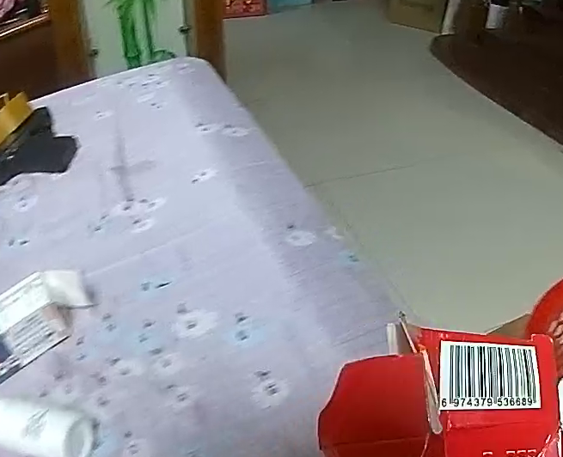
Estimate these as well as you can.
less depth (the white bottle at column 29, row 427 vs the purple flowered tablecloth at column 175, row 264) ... the white bottle
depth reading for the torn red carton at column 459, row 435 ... 0.108 m
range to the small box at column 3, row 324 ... 0.289 m
